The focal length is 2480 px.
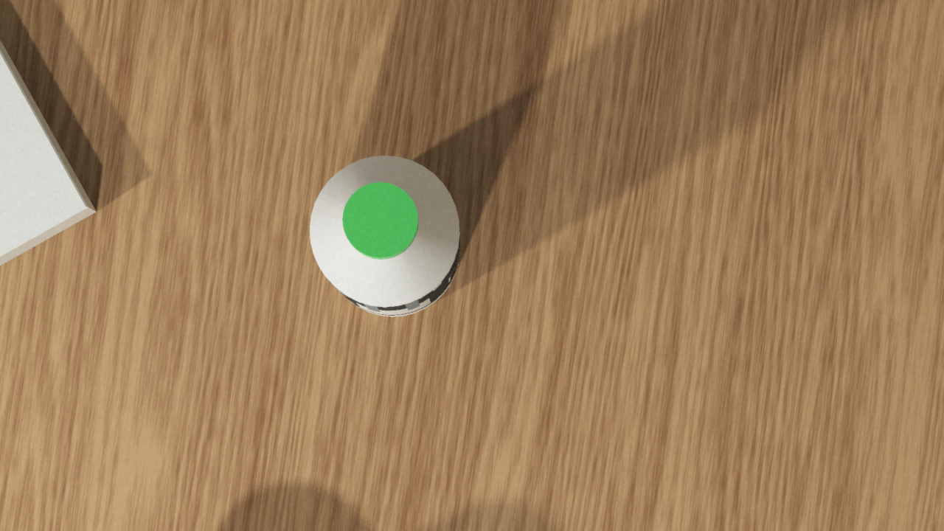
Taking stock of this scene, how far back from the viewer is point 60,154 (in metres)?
1.151

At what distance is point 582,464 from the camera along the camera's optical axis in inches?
45.66

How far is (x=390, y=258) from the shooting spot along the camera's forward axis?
1004 mm

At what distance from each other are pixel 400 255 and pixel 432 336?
0.534 ft

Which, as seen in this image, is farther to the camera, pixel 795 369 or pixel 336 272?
pixel 795 369

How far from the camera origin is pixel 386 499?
1.158 m

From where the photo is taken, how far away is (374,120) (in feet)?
3.835

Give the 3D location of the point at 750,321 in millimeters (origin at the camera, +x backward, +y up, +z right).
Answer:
(-1164, -26, 131)

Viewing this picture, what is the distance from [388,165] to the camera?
1.030 m

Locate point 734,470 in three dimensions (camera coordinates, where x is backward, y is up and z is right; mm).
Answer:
(-1160, -96, 123)

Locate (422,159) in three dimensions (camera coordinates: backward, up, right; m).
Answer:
(-1.168, 0.050, -0.023)

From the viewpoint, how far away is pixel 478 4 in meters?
1.172

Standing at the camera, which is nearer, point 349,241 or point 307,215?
point 349,241

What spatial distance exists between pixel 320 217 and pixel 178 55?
0.586 ft

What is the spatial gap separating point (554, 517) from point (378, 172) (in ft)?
0.725

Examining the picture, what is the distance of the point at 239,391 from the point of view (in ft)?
3.810

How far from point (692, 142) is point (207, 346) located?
0.248 m

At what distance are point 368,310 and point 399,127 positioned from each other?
0.091 m

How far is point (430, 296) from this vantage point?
1091 millimetres

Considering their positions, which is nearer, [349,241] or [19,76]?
[349,241]

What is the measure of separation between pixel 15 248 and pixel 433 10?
224 mm
